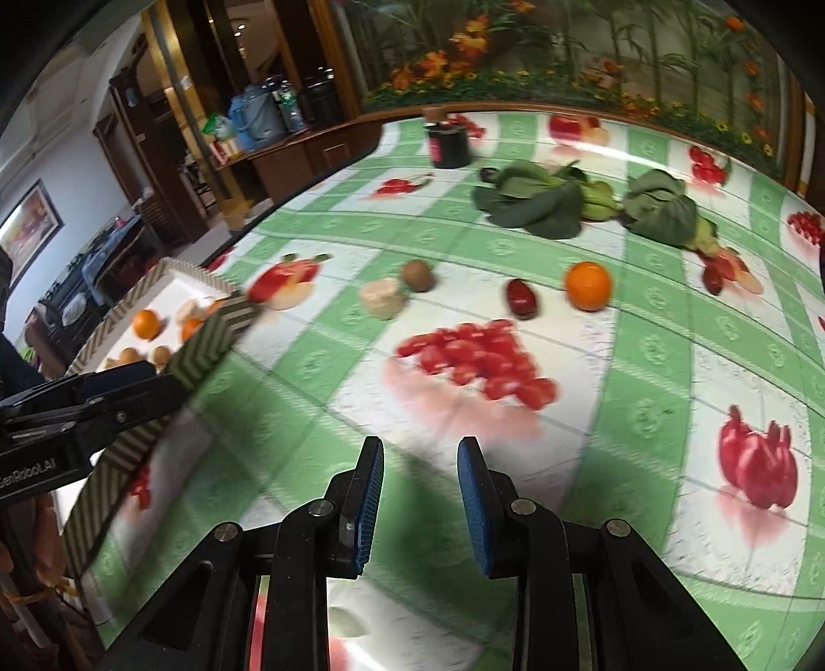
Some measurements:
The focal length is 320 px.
the on-screen vertical direction for getting the brown round fruit at pixel [418, 275] to the dark jar is up
Toward the dark red fruit at pixel [523, 298], the dark jar must move in the image in this vertical direction: down.
the depth move for the dark red fruit at pixel [523, 298] to reach the dark jar, relative to the camera, is farther
toward the dark jar, the camera-relative depth direction for the brown round fruit at pixel [418, 275]: farther
